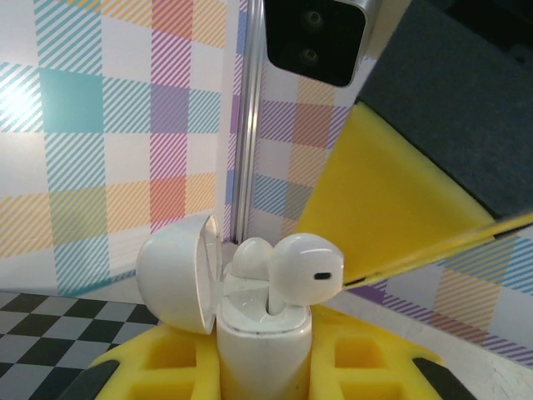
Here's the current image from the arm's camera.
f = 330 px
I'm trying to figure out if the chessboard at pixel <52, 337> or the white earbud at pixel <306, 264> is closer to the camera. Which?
the white earbud
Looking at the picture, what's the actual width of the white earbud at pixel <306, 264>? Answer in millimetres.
15 millimetres
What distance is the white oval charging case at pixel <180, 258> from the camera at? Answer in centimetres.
6.1 centimetres
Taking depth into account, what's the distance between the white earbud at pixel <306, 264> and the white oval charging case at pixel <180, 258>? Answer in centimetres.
2.4 centimetres
